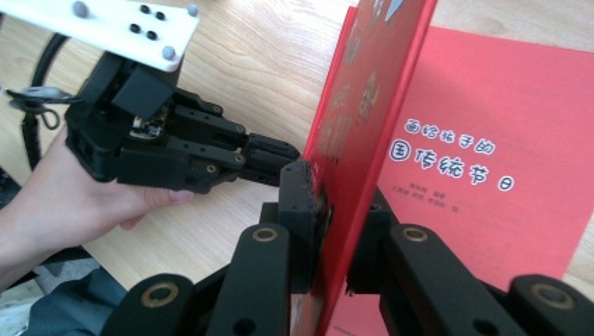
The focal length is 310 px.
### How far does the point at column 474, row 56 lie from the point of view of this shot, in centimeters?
19.9 centimeters.

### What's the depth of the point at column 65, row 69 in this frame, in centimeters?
32.0 centimeters.

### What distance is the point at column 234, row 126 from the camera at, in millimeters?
216 millimeters.

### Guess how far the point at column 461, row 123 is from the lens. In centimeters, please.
20.2 centimeters.

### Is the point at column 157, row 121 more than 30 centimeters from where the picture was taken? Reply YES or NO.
NO.

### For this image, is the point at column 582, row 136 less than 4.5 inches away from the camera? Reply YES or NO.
NO.

